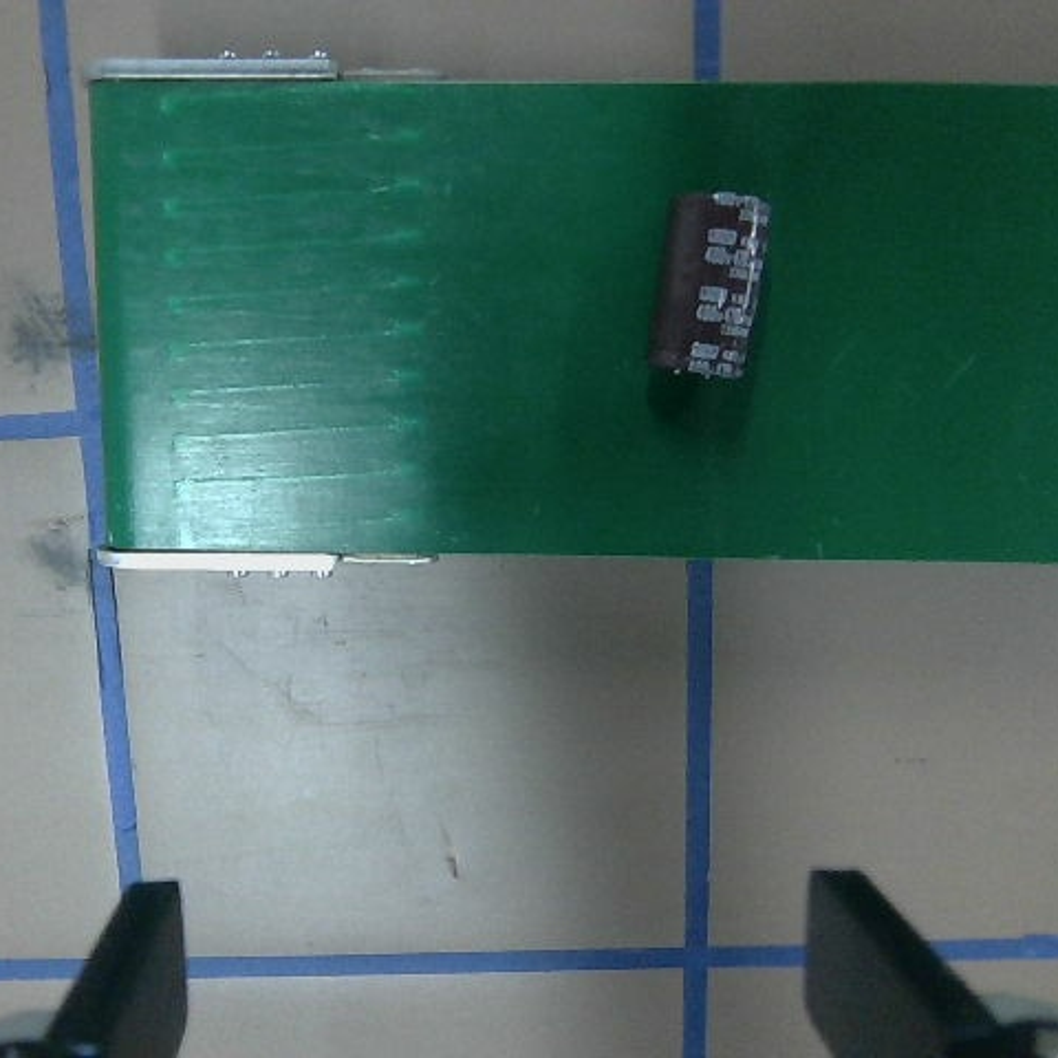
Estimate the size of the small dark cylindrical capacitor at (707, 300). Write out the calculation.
Actual span ≈ 5.4 cm
Edges: (696, 373), (724, 192)
Span in pixels = √((724 − 696)² + (373 − 192)²) = 183 px
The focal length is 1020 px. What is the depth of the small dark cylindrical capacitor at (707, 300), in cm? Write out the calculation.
Distance = focal length × actual span ÷ span in pixels = 1020 × 5.4 ÷ 183 = 30.1 cm
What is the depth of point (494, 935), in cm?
43.8
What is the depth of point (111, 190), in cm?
32.8
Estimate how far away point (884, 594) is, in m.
0.409
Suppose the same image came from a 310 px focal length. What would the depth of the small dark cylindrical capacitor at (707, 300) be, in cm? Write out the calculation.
Distance = focal length × actual span ÷ span in pixels = 310 × 5.4 ÷ 183 = 9.1 cm
